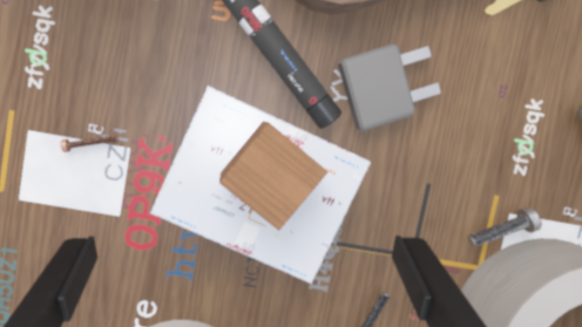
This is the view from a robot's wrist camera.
With the gripper as reference, the plug sits to the right.
In the plane normal to the approach direction, the tool must move to align with the marker by 1 centimeter to the right and 2 centimeters up.
For pointing at the bolt at column 369, row 322, the required shift in the wrist image is down.
From the end effector fingertips to the bolt at column 508, row 227 it is 22 centimeters.
The separation between the fingertips and the spot at column 575, row 107 measures 27 centimeters.
